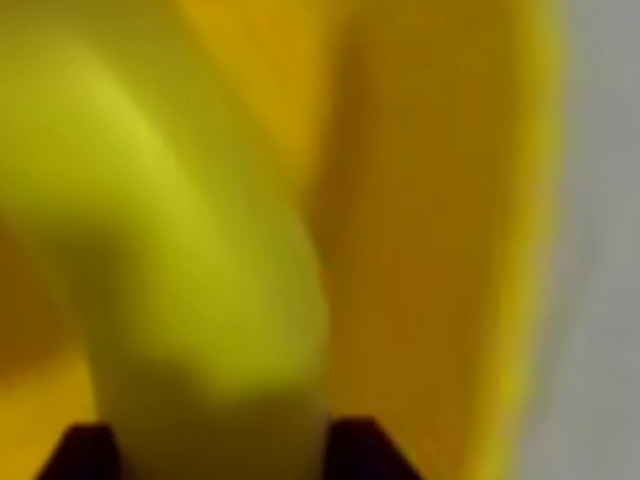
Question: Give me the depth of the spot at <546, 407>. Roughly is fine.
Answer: Estimated at 0.33 m.

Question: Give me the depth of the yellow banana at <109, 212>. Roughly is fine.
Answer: Estimated at 0.11 m.

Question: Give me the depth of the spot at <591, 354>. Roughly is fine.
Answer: Estimated at 0.33 m.

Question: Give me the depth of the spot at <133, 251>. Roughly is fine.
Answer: Estimated at 0.11 m.

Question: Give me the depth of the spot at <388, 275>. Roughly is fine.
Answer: Estimated at 0.29 m.

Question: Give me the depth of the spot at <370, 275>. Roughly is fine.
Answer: Estimated at 0.30 m.

